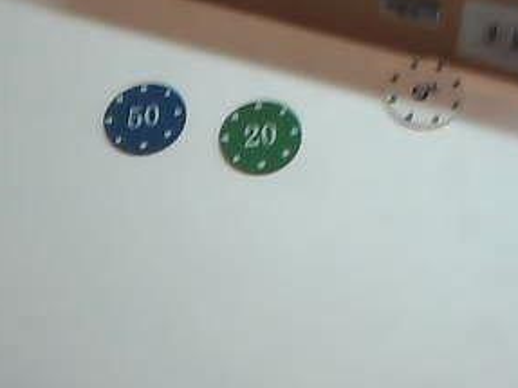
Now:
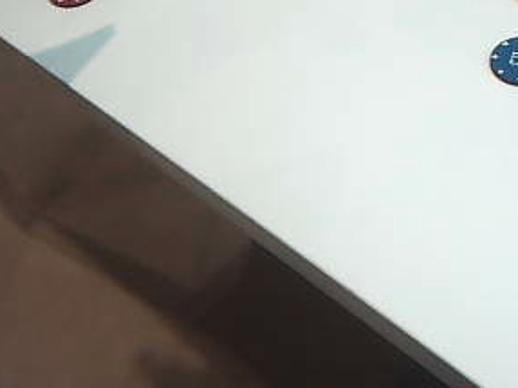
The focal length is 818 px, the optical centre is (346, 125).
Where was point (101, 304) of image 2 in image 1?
out of view
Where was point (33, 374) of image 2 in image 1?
out of view
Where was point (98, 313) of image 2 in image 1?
out of view
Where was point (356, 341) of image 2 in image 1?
hidden
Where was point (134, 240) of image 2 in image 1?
out of view
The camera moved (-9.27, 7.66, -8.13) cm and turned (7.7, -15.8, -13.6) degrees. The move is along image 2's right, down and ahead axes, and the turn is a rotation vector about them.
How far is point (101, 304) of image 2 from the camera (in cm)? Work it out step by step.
Same point in image 1: out of view, so can't triangulate
Estimated depth ≈ 123.5 cm
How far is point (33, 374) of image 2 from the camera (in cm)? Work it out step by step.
Same point in image 1: out of view, so can't triangulate
Estimated depth ≈ 117.6 cm
